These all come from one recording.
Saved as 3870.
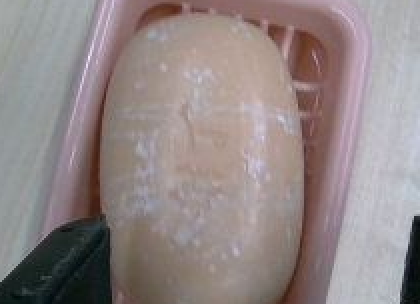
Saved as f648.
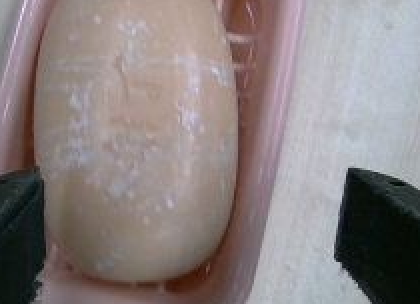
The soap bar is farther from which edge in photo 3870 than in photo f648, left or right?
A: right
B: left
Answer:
B
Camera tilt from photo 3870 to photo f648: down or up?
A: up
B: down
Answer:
B
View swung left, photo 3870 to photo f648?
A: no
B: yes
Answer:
A
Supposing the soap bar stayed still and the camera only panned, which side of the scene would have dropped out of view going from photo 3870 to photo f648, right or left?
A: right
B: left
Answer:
B
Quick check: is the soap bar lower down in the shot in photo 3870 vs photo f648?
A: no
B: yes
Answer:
B
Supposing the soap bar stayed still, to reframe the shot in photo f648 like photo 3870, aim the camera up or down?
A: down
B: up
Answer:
B
